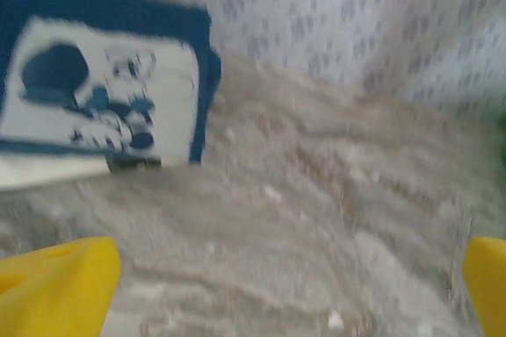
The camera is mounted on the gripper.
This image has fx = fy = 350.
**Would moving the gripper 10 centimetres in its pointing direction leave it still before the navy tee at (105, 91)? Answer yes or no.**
yes

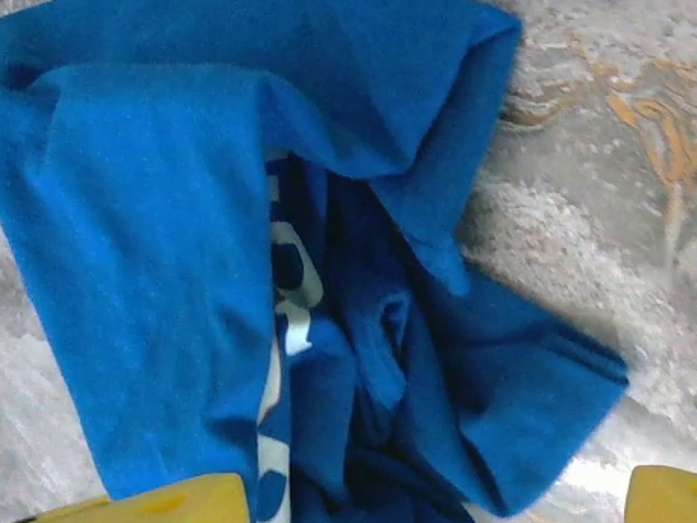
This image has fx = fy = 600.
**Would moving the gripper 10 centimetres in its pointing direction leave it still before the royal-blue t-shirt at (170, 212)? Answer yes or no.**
no

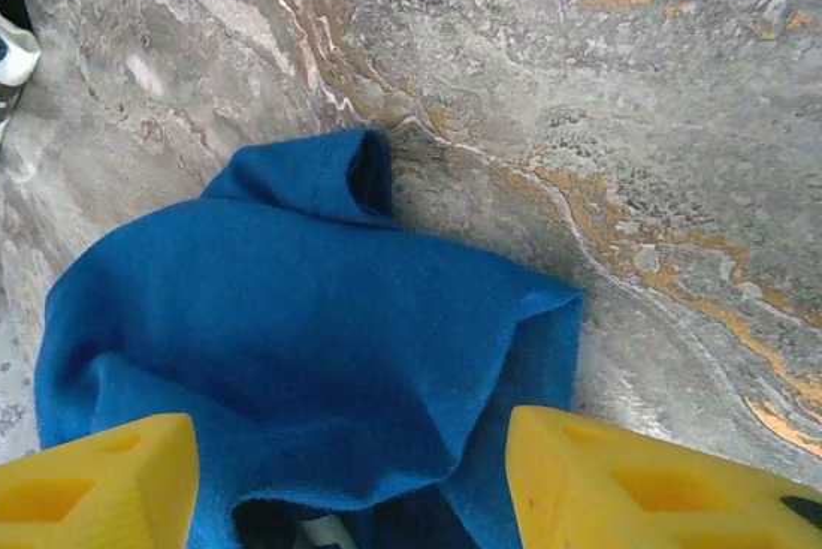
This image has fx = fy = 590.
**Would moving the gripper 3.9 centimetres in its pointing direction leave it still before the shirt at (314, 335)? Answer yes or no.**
yes

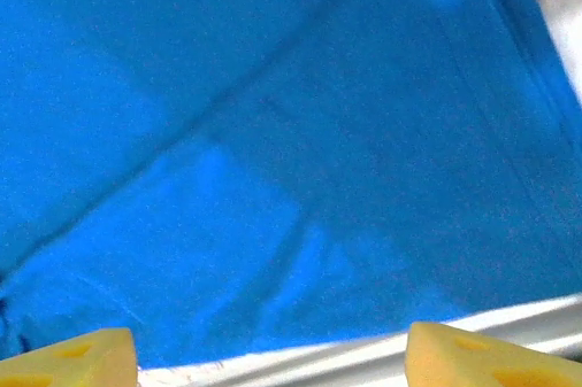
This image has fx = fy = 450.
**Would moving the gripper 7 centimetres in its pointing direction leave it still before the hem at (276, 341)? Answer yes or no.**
yes

